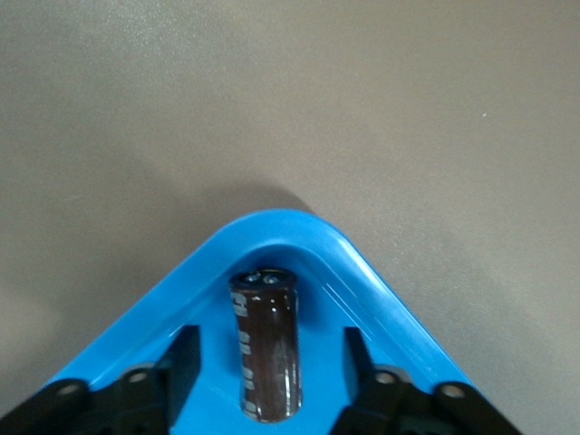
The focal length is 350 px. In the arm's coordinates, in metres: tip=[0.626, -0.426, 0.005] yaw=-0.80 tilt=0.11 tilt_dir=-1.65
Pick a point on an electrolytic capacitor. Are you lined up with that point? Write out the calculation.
Electrolytic capacitor: pixel (268, 350)
Going straight down, the gripper lands at: (270, 354)
Error right in the picture ~ -0.001 m
Error up in the picture ~ 0.015 m
Picture right, in the arm's axes = (cos(yaw), sin(yaw)) = (cos(-0.80), sin(-0.80)) = (0.697, -0.717)
Picture up, in the arm's axes = (-sin(yaw), cos(yaw)) = (0.717, 0.697)
Move = error right * picture right + error up * picture up = -0.001 * (0.697, -0.717) + 0.015 * (0.717, 0.697) = (0.010, 0.011) m
Goal = tip + move = (0.626, -0.426) + (0.010, 0.011) = (0.636, -0.415) m
Length of the move = sqrt(0.010**2 + 0.011**2) = 0.015 m
Lined up (within 0.02 m)? 0.015 < 0.02, so yes
